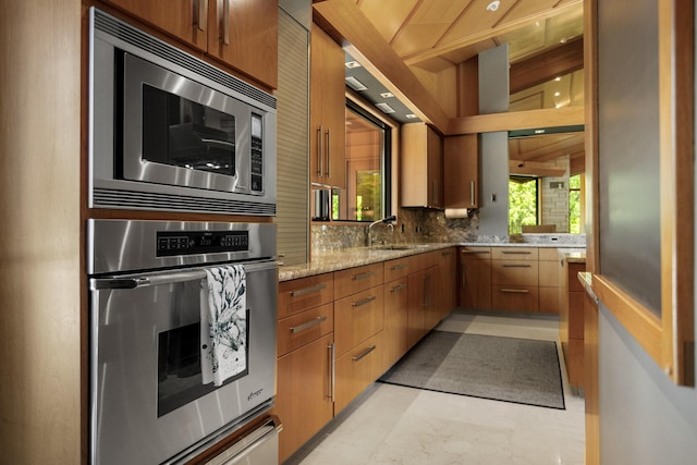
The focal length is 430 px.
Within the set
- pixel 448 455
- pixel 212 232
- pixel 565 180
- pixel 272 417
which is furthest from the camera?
pixel 565 180

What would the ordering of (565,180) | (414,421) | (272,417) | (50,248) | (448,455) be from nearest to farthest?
1. (50,248)
2. (272,417)
3. (448,455)
4. (414,421)
5. (565,180)

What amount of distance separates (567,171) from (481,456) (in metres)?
5.06

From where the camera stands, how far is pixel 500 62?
568cm

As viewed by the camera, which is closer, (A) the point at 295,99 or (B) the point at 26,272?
(B) the point at 26,272

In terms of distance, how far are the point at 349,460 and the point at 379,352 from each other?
91 cm

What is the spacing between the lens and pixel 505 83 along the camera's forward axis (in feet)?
18.6

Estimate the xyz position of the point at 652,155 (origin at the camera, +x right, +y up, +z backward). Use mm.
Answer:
(457, 116, -646)

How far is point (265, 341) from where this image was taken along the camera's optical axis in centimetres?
158

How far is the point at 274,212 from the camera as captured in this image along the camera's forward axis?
1.70 metres

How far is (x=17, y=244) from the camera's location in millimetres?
1088

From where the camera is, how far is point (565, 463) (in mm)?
1983

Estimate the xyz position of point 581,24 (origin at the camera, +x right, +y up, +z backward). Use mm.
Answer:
(2910, 2603, -5383)

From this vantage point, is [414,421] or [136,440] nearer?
[136,440]

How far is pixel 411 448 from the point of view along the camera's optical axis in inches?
83.6

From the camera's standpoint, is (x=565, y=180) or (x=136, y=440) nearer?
(x=136, y=440)

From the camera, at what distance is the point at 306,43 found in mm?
2400

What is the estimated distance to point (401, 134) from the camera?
5.15m

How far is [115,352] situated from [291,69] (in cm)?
170

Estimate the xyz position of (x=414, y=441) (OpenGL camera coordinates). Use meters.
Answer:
(0.34, -1.06, -2.19)

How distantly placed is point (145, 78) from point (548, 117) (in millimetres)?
5248

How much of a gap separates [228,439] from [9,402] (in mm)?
624

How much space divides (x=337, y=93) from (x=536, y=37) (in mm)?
4117
